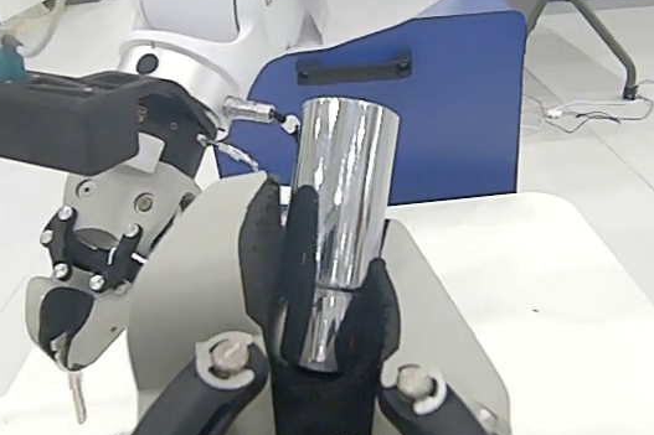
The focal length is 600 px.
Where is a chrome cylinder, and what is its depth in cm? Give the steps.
Position in the image: (349, 139)
Opposite edges: (315, 368), (353, 99)
Apparent size = √((353 - 315)² + (368 - 99)²) = 272 px
Real size ≈ 5.5 cm
Distance = focal length · real size / apparent size = 600 · 5.5 / 272 = 12.1 cm
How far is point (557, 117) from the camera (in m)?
2.521
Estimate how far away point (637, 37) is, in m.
3.298
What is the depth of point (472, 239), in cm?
67.6
